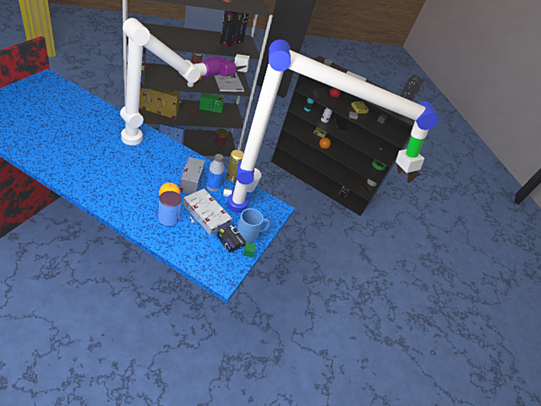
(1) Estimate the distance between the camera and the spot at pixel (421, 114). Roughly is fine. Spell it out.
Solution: one hundred twenty-four centimetres
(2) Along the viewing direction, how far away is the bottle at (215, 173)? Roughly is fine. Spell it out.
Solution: one hundred fifty-one centimetres
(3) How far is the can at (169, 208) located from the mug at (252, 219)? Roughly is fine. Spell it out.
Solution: thirty centimetres
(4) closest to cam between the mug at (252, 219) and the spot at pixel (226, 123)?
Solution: the mug at (252, 219)
